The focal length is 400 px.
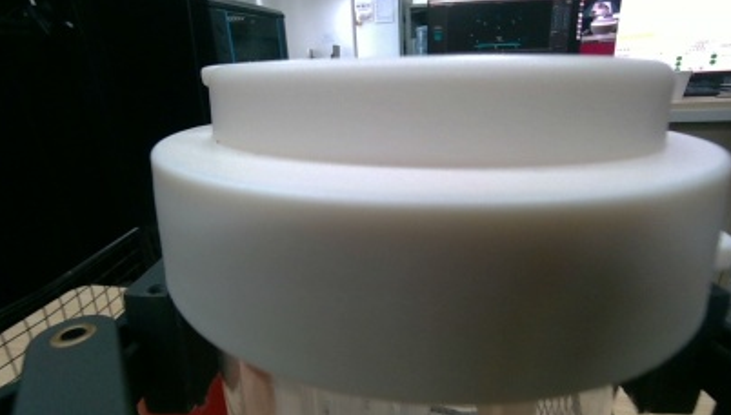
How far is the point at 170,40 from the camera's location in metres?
1.19

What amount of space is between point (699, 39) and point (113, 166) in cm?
215.0

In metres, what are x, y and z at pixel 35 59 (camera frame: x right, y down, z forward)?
(-0.974, -0.437, 1.169)

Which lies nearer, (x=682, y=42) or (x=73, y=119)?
(x=73, y=119)

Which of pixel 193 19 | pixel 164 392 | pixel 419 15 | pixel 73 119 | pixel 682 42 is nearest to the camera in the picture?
pixel 164 392

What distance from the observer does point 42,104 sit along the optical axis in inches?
47.16

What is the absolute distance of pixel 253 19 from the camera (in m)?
1.50

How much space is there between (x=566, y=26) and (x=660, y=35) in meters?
0.34

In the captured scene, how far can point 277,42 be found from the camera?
168.5cm

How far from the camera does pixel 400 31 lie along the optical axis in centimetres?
429.2

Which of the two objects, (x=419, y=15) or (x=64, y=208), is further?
(x=419, y=15)

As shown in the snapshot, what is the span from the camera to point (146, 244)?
0.34 m

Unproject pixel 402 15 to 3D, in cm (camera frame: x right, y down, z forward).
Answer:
(40.1, -206.8, 426.1)

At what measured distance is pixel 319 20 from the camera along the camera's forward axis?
4.25 m

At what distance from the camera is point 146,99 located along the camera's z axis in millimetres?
1255

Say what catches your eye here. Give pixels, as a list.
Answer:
- lid [439, 219]

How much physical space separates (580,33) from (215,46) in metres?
1.46

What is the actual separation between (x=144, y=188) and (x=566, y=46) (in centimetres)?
176.3
